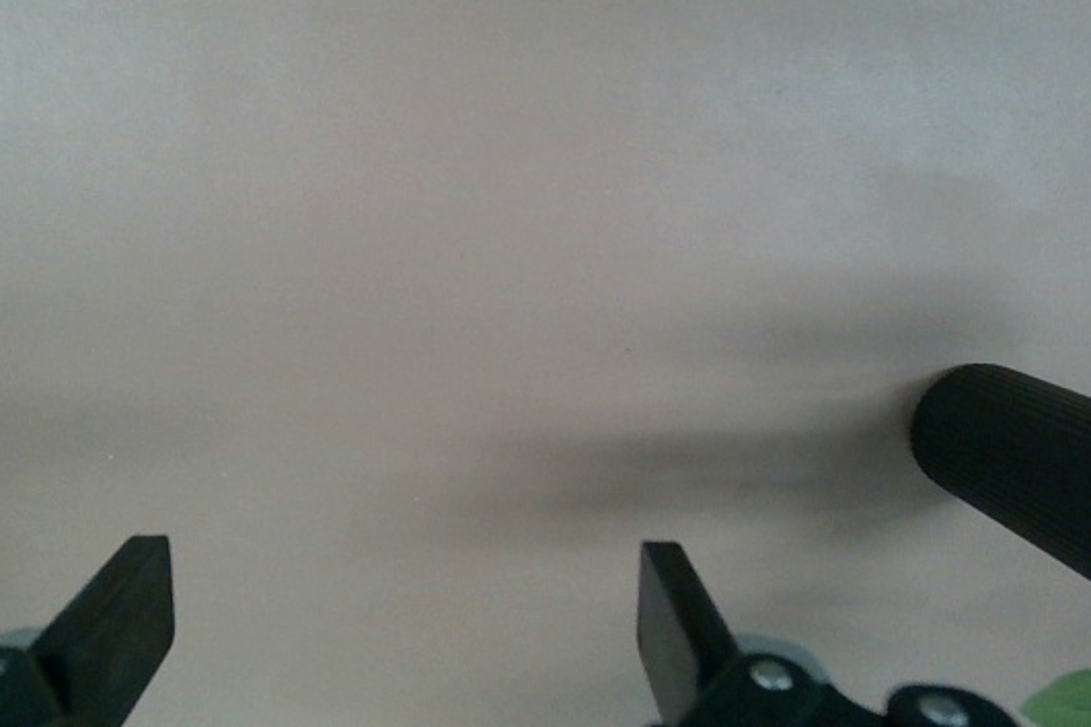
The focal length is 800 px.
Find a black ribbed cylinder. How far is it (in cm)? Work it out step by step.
Position in the image: (1024, 448)
Endpoints: (1003, 522), (1081, 397)
Apparent size = sqrt((1081 - 1003)^2 + (522 - 397)^2) = 147 px
Actual size: about 8.7 cm
Depth = focal length * actual size / apparent size = 800 * 8.7 / 147 = 47.3 cm
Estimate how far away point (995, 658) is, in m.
0.596
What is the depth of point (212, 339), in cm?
53.2
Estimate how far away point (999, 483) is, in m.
0.469
